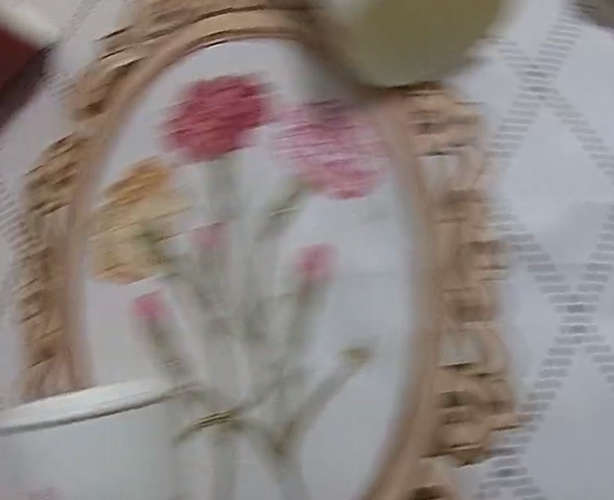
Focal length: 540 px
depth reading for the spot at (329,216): 214mm.
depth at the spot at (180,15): 250mm.
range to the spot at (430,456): 187mm.
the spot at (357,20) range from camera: 177mm.
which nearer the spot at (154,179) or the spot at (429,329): The spot at (429,329).
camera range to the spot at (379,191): 214mm.
